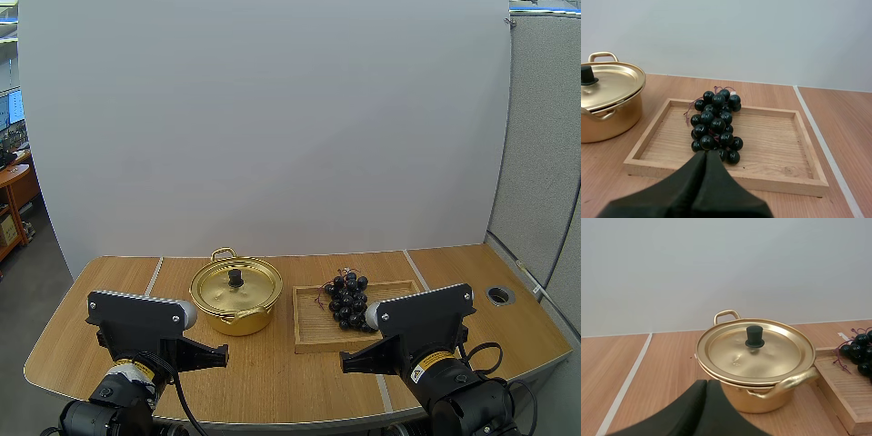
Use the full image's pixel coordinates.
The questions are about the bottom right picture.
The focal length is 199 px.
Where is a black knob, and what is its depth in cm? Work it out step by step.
Location: (755, 336)
Endpoints: (754, 325), (754, 348)
Size in the image = 348 - 325 = 23 px
Physical size ~ 3.2 cm
Distance = focal length * physical size / size in the image = 199 * 3.2 / 23 = 27.7 cm
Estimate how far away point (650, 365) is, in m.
0.38
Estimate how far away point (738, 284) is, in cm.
44.7
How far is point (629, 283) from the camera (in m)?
0.43
